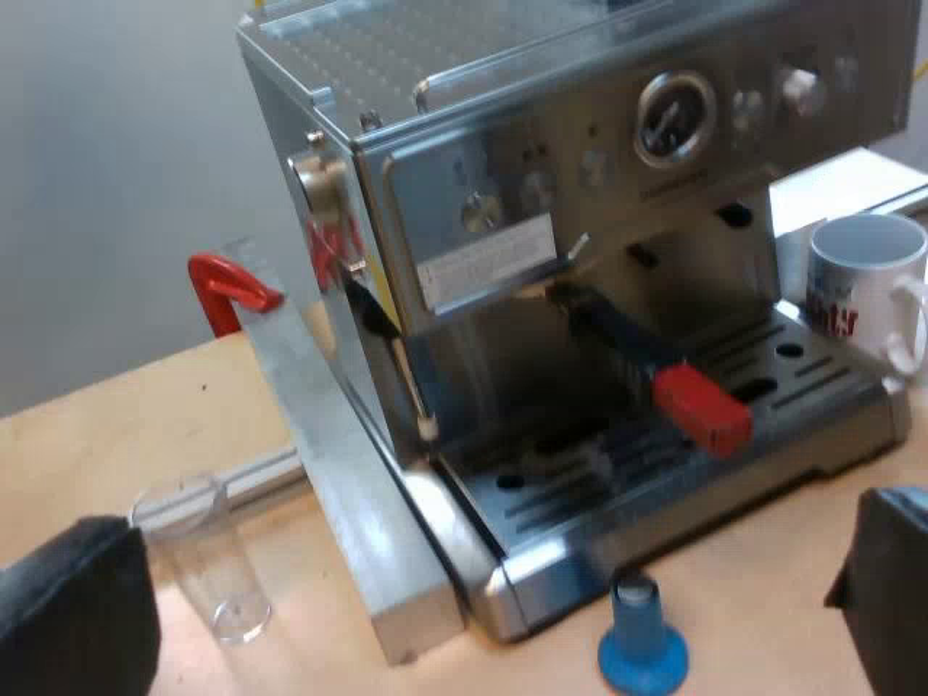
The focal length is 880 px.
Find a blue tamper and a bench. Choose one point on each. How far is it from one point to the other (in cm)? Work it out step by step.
Blue tamper: pixel (644, 656), depth ≈ 48.4 cm
Bench: pixel (129, 435), depth ≈ 79.2 cm
Offset in the image plane ≈ 41.4 cm
Depth offset = 79.2 - 48.4 = 30.8 cm
Straight-line distance = √(offset in the image plane² + depth offset²) = √(41.4² + 30.8²) = 51.6 cm
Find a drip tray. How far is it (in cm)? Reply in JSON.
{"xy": [580, 477], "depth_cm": 56.1}
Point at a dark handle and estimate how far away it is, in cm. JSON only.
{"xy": [631, 348], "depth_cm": 42.8}
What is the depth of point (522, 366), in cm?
60.6
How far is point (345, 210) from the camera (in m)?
0.429
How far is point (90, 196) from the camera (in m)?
1.067
